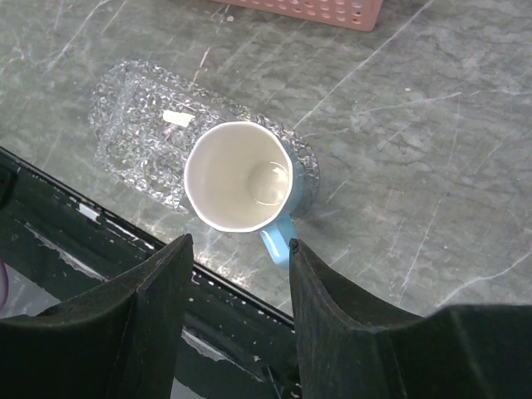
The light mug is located 21.0 cm from the end effector's fingertips.
